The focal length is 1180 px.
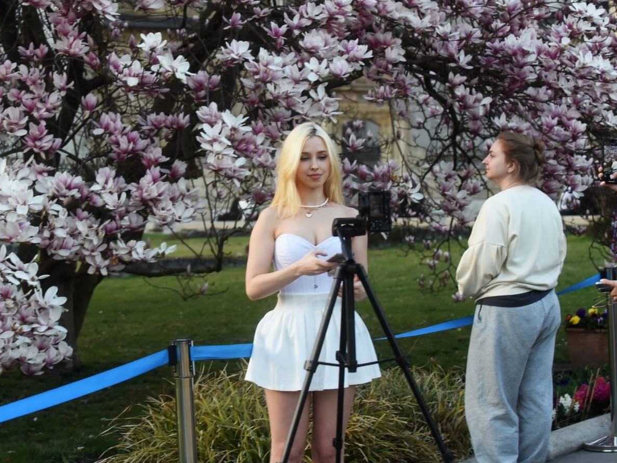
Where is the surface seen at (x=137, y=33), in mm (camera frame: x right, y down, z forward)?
(-1119, -1295, 7664)

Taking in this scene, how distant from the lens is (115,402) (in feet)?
34.1

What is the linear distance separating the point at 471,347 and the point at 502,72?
289 cm

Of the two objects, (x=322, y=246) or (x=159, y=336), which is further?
(x=159, y=336)

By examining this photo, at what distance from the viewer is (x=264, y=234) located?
203 inches

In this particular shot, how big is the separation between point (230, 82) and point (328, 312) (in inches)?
160

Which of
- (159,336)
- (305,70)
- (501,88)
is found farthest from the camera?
(159,336)

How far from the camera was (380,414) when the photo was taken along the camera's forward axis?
264 inches

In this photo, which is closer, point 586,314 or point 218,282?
point 586,314

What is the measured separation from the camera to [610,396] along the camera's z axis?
7787mm

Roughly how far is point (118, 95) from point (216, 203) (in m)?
1.53

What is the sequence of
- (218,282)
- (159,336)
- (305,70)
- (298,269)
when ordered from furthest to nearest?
(218,282), (159,336), (305,70), (298,269)

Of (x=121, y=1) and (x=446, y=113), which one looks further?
(x=446, y=113)

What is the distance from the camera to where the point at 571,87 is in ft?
28.1

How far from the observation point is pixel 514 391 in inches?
251

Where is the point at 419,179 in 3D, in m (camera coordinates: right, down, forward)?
(0.93, -0.44, 9.98)

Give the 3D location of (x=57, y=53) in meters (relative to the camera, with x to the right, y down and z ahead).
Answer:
(-1.57, -1.11, 7.33)

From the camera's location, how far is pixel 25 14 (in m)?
8.68

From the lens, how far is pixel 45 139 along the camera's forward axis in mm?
7123

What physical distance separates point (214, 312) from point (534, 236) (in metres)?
10.4

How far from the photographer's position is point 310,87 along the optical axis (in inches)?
289

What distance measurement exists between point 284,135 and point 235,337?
6450 millimetres

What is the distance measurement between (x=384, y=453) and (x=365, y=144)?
353 centimetres
